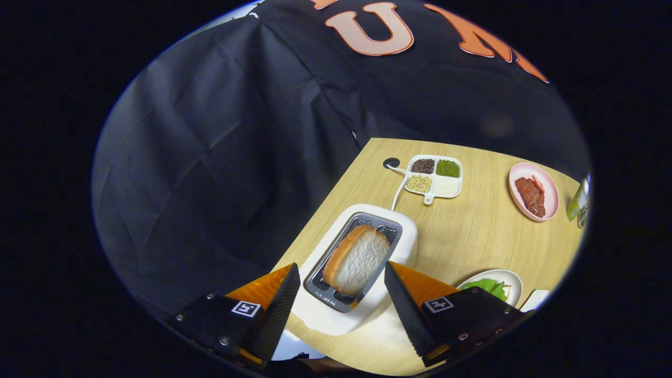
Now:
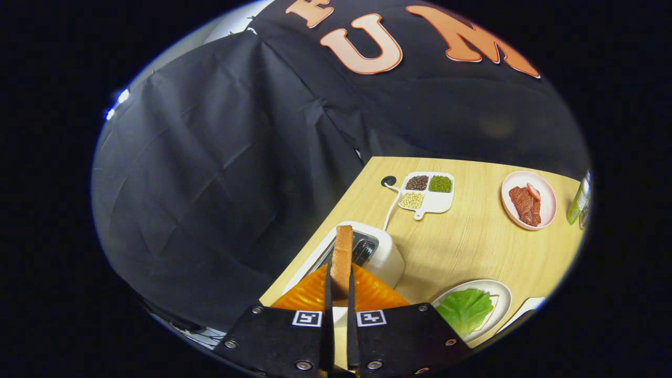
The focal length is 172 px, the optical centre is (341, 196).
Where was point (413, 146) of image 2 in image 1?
[414, 130]
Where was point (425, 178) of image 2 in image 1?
[431, 162]
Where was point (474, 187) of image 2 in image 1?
[481, 174]
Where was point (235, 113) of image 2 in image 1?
[226, 90]
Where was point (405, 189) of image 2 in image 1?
[410, 171]
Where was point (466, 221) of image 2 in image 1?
[476, 207]
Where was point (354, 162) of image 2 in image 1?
[349, 144]
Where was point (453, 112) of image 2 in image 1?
[459, 98]
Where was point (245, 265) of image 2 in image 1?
[234, 255]
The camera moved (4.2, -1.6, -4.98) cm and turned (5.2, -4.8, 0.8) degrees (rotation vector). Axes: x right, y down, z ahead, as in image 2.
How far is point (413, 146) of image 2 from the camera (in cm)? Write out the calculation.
In image 1: (414, 130)
Lens distortion: too large to triangulate
Depth by eye ≈ 71.8 cm
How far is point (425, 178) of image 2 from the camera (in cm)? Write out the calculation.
In image 1: (431, 162)
Lens distortion: too large to triangulate
Depth by eye ≈ 48.3 cm
